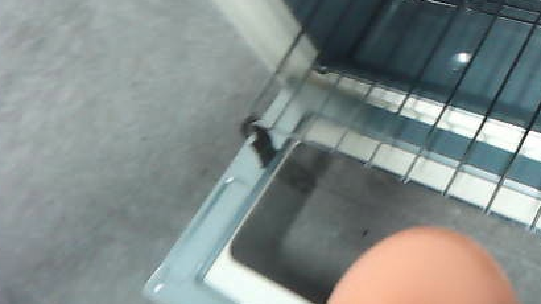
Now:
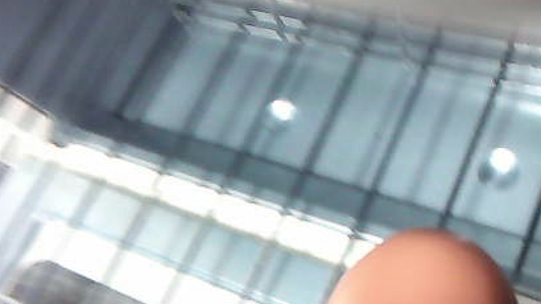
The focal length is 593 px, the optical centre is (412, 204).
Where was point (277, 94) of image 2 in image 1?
[460, 48]
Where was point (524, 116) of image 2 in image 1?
out of view
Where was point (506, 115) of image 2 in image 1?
out of view
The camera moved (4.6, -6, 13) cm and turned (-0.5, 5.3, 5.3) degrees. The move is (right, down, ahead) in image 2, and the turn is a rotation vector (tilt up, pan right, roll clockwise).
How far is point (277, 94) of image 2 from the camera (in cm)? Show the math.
In image 1: (460, 48)
Lens distortion: small
Without the rotation = (460, 48) rotated by (0.5, -5.3, -5.3) degrees = (390, 42)
Parallax in x = 390 − 277 = 113 px
Pixels from centre = 390 − 412 = -22 px
Depth = (focal length × move right − pixels from centre × move ahead) / parallax = (593 × 4.6 − (-22) × 13) / 113 = (2727.8 − (-286)) / 113 = 3013.8 / 113 = 26.7 cm
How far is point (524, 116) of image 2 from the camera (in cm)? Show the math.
In image 1: out of view, so can't triangulate
Depth by eye ≈ 22.9 cm
